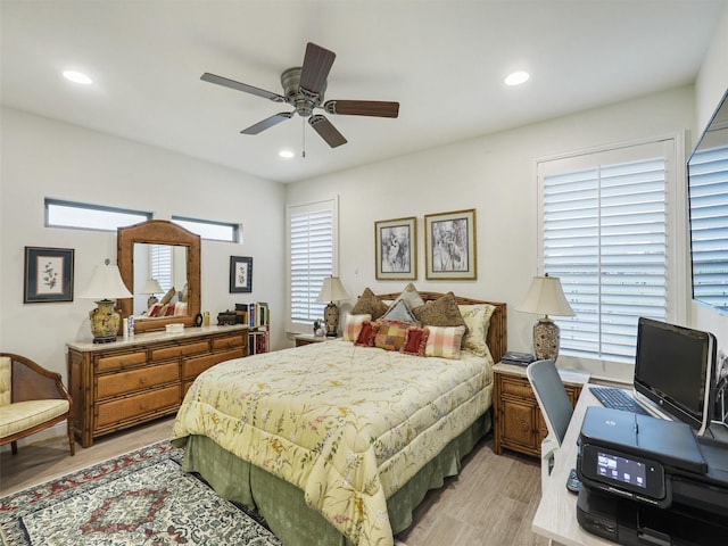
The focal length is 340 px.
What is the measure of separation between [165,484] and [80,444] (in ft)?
4.09

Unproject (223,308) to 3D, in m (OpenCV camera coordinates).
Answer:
(-1.86, 0.48, 4.55)

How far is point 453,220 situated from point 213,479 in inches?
123

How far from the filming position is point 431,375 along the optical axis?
8.18 feet

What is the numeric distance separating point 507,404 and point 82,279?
13.5 feet

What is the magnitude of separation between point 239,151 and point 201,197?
2.66ft

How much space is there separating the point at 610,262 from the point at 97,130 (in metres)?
4.90

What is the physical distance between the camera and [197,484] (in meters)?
2.46

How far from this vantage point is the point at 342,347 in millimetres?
3480

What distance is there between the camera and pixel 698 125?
2418 mm

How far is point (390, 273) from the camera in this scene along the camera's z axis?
4195 millimetres

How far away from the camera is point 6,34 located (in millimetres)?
2061

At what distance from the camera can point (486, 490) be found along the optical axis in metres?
2.40

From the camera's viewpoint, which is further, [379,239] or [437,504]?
[379,239]

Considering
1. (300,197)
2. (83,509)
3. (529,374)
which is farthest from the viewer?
(300,197)

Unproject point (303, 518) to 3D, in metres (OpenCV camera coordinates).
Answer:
(-0.32, 1.31, 1.83)

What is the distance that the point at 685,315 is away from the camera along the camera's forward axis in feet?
8.23

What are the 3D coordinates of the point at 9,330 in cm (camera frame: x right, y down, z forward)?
(-305, 49, 295)

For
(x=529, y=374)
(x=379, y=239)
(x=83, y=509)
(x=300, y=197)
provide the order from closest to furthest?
(x=529, y=374) → (x=83, y=509) → (x=379, y=239) → (x=300, y=197)

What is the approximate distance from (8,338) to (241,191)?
2.83 meters

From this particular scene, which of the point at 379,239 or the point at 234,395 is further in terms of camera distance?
the point at 379,239

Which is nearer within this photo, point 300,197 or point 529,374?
point 529,374

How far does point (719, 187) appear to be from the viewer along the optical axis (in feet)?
4.96
